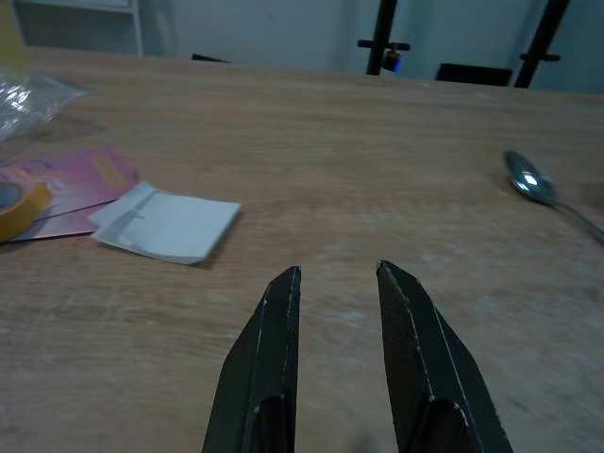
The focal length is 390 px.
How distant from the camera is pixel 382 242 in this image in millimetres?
258

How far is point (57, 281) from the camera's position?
19.7 cm

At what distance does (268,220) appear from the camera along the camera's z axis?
264 millimetres

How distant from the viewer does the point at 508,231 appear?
287 mm

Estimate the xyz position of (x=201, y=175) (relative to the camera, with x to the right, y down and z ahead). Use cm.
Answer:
(-8.4, -4.2, 30.7)

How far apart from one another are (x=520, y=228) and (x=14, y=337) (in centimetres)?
32.2

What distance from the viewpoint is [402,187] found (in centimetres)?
33.0

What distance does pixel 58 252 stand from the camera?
0.215 meters

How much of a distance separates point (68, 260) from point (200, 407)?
11.9 centimetres

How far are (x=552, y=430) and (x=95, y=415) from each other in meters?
0.185

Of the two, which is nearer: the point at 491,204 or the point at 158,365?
the point at 158,365

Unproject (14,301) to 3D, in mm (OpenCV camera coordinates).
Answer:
(-140, 36, 183)

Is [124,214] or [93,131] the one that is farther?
[93,131]

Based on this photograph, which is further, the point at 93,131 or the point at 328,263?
the point at 93,131

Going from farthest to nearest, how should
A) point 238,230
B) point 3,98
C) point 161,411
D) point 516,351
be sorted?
point 3,98 > point 238,230 > point 516,351 > point 161,411

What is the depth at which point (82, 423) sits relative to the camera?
0.141 meters

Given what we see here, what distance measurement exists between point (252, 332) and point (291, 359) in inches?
0.44

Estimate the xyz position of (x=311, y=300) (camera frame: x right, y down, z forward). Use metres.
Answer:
(0.004, 0.040, 0.207)

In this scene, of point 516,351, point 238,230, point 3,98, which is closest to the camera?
point 516,351

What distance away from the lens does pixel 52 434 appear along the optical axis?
0.449ft

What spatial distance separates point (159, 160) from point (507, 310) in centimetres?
27.7

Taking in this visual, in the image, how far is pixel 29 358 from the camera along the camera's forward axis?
0.525 feet

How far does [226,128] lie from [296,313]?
339 mm
